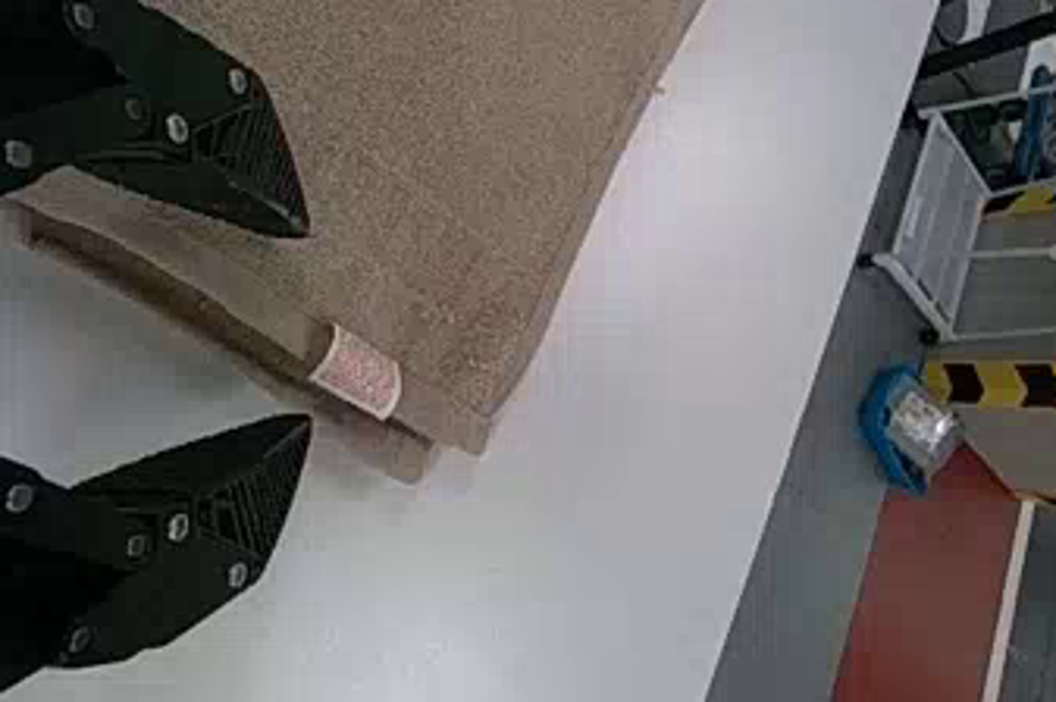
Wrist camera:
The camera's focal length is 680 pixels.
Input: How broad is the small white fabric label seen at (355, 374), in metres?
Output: 0.016 metres
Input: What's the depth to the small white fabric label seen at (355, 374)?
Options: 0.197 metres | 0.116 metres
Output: 0.197 metres
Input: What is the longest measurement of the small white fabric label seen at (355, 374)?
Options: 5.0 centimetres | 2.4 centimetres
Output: 2.4 centimetres
